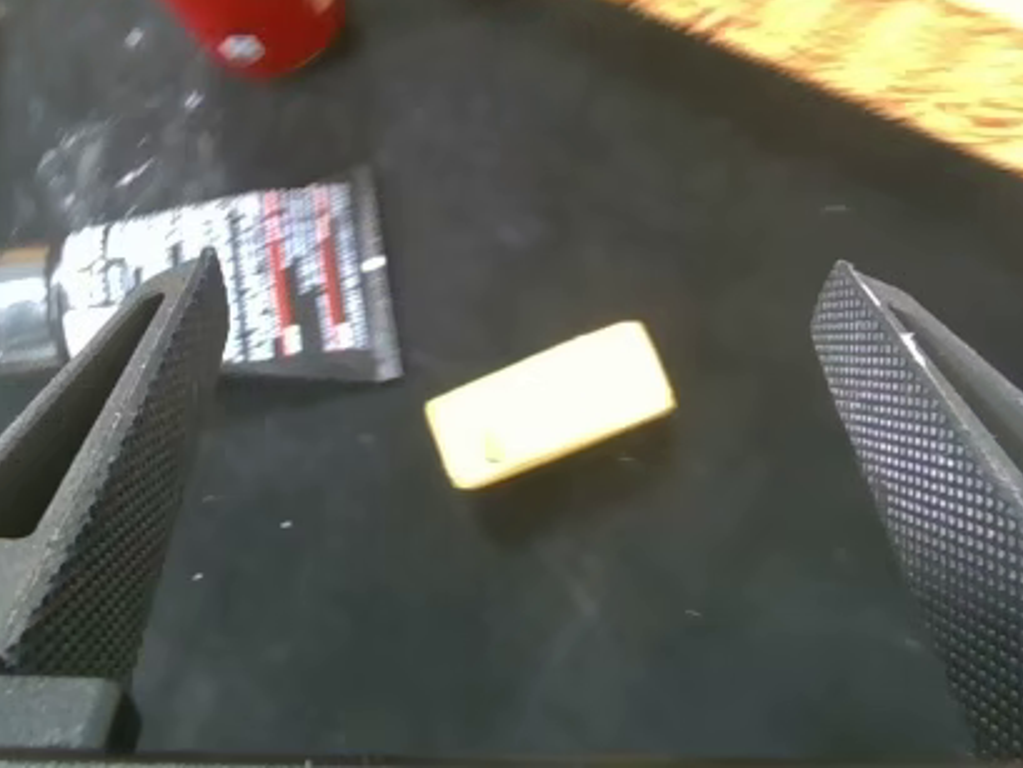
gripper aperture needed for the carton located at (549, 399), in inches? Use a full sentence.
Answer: From the image, the width of the carton located at (549, 399) is estimated at 1.1 in.
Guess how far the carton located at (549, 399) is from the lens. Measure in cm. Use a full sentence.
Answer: The z-distance from the camera to the carton located at (549, 399) is 22.6 cm.
